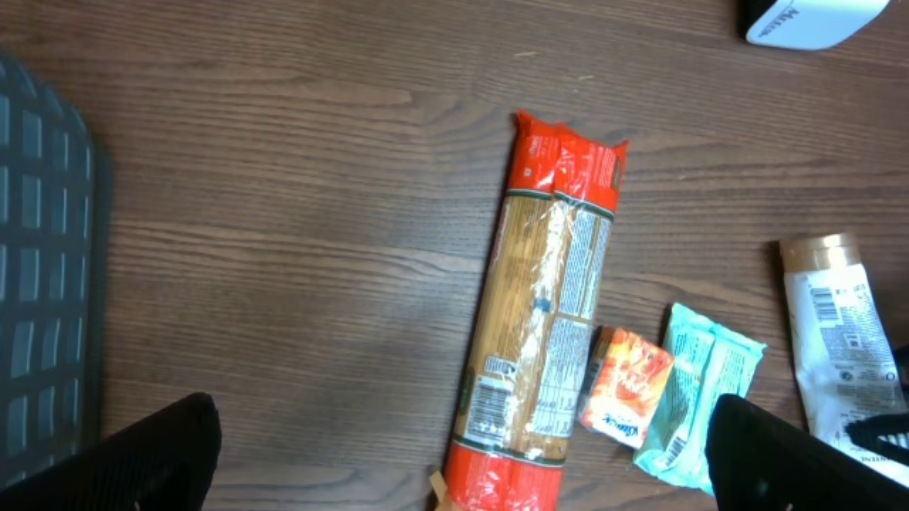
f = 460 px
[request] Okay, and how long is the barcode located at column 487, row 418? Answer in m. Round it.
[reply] I'd put the barcode located at column 487, row 418 at 0.04 meters.
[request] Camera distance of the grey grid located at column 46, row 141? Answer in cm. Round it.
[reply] Roughly 25 centimeters.
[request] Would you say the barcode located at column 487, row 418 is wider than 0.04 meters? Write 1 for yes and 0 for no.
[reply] 0
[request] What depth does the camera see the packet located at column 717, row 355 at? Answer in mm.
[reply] 348 millimeters, roughly.
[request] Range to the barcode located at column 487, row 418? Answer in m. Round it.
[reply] Estimated at 0.32 meters.
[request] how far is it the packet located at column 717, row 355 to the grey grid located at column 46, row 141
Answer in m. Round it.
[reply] I get 0.46 meters.
